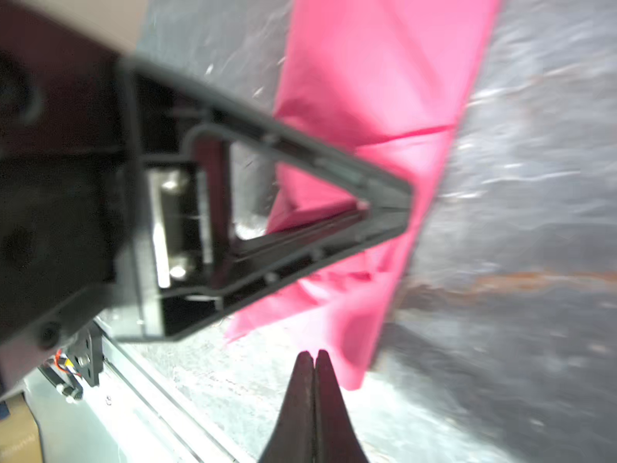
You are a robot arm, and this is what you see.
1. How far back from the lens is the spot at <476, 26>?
7.5 cm
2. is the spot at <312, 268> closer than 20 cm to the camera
yes
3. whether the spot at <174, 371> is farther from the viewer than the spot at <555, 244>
yes
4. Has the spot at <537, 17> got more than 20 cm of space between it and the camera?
no
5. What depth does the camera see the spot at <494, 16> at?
7.5 cm
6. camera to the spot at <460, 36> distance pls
7.6 cm
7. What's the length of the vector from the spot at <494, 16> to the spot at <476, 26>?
0.6 cm
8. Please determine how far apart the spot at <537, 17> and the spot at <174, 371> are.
27.6 cm
